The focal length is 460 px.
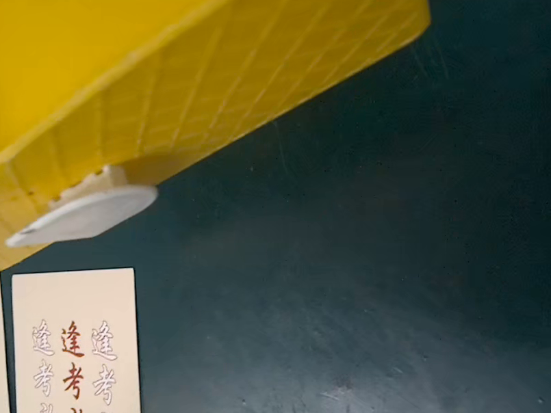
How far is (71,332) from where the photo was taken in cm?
24.6

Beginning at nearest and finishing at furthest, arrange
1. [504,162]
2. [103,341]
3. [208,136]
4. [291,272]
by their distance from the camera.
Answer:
[208,136], [504,162], [291,272], [103,341]

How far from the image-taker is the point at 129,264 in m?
0.235

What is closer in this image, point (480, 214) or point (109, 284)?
point (480, 214)

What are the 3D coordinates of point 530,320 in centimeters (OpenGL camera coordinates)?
(8.5, -3.8, -17.6)

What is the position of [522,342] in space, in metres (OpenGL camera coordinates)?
(0.083, -0.045, -0.177)

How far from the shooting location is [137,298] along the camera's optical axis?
232 mm

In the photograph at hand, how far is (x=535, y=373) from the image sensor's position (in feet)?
0.575

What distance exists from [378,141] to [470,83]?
0.115 ft

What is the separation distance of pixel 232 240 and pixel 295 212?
32 mm

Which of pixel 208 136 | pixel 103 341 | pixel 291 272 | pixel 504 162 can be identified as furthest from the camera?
pixel 103 341

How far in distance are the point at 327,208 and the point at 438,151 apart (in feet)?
0.146

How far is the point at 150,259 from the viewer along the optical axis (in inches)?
9.07

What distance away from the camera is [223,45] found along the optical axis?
84 mm

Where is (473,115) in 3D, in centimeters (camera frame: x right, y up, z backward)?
(6.8, 2.9, -18.6)

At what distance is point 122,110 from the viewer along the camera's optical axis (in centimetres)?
9.0

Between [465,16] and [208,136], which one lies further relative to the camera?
[465,16]

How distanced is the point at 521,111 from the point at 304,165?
76 mm

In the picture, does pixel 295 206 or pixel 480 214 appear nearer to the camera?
pixel 480 214

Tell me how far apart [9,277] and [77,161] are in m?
0.213

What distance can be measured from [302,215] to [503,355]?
0.285 feet

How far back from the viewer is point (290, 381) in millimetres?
202

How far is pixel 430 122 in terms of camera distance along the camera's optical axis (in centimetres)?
19.0
